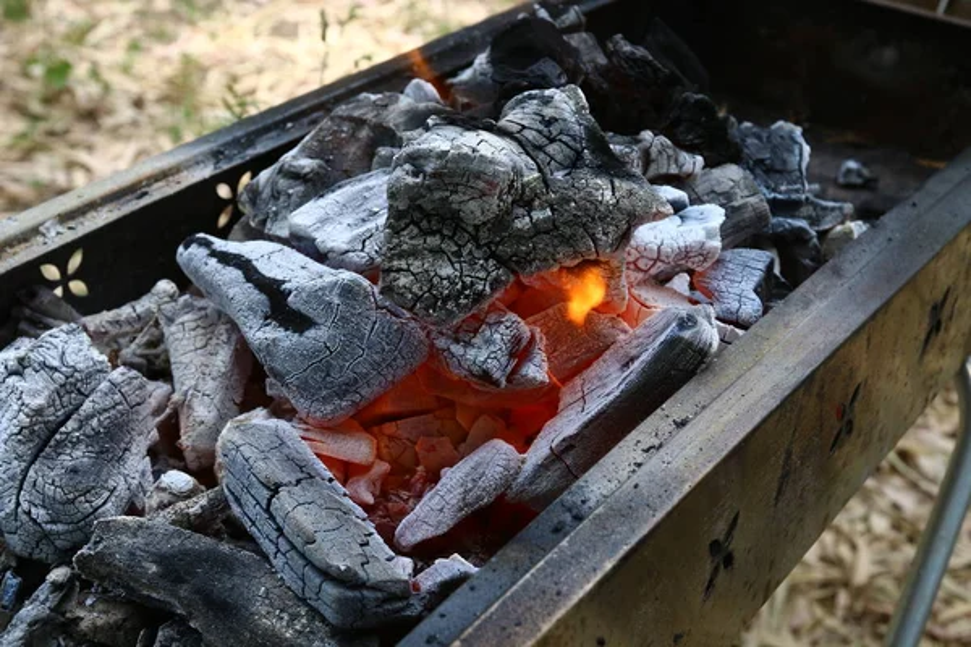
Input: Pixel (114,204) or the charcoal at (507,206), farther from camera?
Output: pixel (114,204)
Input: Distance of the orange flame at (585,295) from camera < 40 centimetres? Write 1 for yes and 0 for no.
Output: 0
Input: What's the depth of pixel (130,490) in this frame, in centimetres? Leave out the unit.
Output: 61.8
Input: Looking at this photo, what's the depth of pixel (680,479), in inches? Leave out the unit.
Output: 21.5
